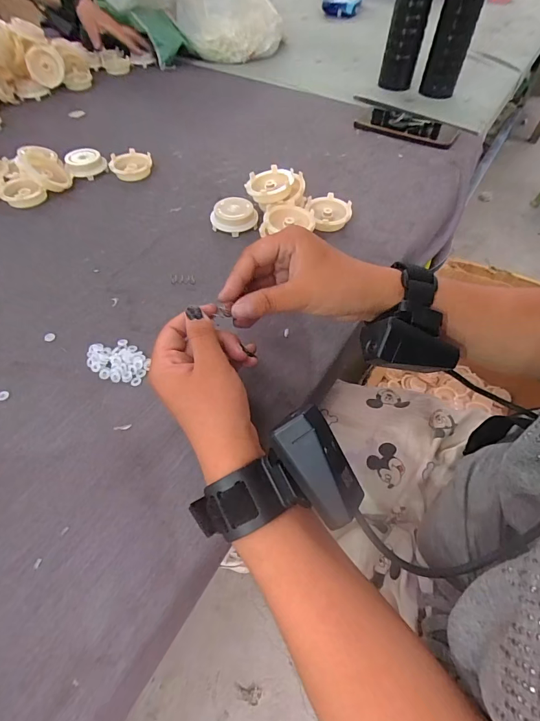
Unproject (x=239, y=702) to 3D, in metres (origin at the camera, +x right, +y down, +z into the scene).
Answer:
(-0.059, 0.658, 0.709)

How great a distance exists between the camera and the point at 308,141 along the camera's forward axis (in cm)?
61.4

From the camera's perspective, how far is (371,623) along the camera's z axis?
0.666ft

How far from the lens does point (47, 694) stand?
0.202 metres

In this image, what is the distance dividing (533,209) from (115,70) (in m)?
1.803

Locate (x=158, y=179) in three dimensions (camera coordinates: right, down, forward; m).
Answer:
(-0.159, -0.259, 0.527)

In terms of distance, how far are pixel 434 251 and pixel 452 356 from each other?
13.53 inches

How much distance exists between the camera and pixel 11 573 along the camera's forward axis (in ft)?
0.775

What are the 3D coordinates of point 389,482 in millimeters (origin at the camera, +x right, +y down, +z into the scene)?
(122, 124, 377)

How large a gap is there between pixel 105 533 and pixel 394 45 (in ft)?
2.996

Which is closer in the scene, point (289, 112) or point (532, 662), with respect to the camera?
point (532, 662)

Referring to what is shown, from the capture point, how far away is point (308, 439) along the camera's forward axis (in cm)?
21.8

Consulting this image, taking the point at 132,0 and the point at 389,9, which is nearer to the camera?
the point at 132,0

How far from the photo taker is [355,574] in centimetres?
22.1

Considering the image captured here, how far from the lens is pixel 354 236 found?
457 millimetres

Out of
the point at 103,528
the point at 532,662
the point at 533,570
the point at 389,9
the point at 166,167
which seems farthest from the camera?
the point at 389,9

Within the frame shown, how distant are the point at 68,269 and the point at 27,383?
0.496 feet

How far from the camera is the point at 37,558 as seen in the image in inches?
9.50

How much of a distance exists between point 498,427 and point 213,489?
0.307 metres

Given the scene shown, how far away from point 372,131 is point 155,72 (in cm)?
49.3

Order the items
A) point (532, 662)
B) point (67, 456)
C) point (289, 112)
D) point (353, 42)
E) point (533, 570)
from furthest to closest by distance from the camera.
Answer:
point (353, 42) → point (289, 112) → point (67, 456) → point (533, 570) → point (532, 662)

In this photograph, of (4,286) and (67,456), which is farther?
(4,286)

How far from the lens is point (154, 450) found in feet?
0.931
